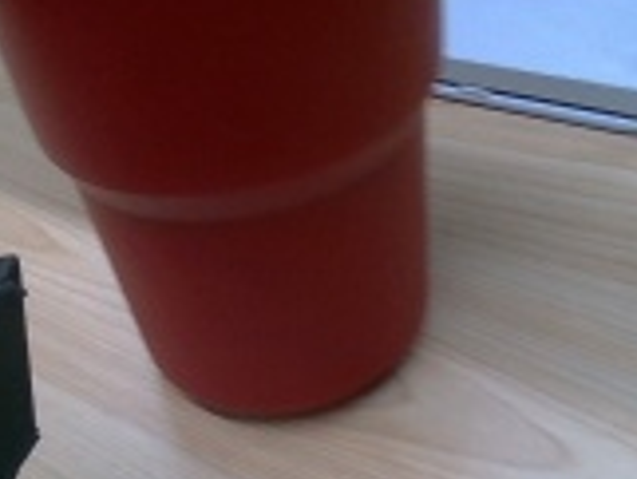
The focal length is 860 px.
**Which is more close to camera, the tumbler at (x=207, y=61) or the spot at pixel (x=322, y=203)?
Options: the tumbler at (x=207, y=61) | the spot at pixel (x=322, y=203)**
the tumbler at (x=207, y=61)

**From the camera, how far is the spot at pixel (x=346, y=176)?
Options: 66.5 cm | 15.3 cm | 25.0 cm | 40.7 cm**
15.3 cm

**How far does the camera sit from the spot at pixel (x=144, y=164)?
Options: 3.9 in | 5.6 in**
5.6 in

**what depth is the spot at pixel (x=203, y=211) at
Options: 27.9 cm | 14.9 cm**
14.9 cm

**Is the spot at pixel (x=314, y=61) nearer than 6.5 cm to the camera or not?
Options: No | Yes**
No

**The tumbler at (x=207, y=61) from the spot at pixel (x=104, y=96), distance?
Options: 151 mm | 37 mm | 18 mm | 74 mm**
18 mm

